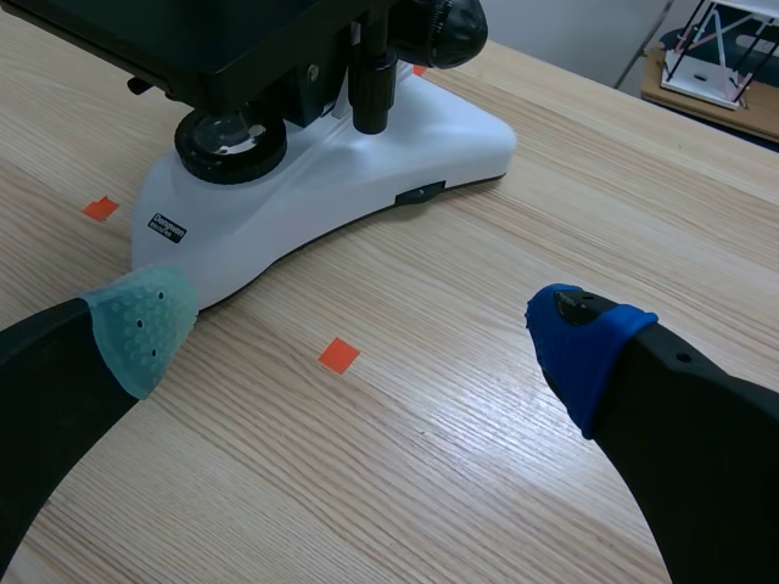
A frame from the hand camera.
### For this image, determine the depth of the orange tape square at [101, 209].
13.8 inches.

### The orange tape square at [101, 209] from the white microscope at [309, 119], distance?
7.1 inches.

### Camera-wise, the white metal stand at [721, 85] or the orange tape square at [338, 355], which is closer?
The orange tape square.

